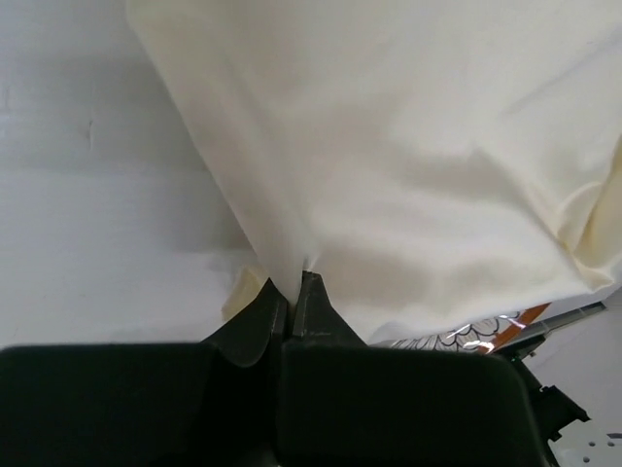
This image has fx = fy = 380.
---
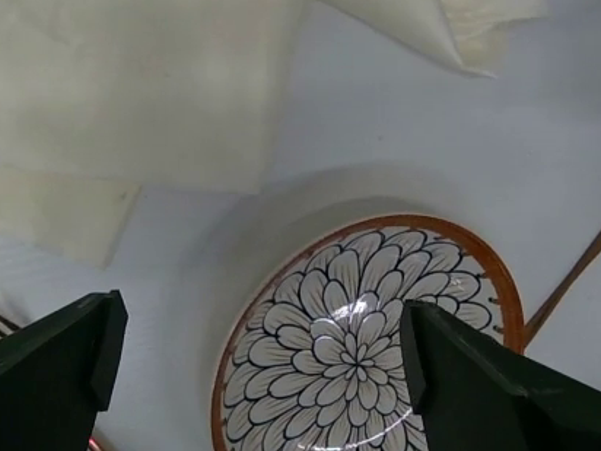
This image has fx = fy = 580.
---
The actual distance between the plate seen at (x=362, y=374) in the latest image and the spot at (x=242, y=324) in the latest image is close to 10.1 centimeters.
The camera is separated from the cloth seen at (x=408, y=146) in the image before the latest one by 17.4 centimeters.
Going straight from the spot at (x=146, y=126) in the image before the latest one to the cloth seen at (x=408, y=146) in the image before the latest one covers 11.1 centimeters.
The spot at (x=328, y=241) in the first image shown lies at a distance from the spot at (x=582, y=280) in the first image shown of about 21.0 centimeters.
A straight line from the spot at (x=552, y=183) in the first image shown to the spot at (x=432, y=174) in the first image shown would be 10.4 centimeters long.
